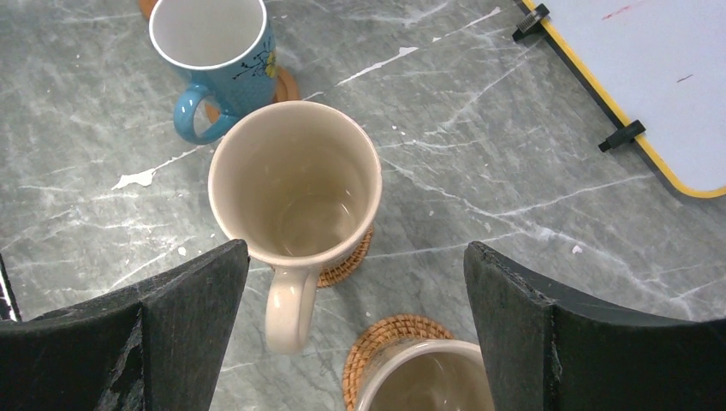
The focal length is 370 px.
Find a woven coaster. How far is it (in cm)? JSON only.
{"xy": [339, 273], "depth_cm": 32.6}
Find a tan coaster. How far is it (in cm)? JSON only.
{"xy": [286, 92], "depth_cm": 36.7}
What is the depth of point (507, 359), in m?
0.103
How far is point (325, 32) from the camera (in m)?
0.396
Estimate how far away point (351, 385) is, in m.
0.301
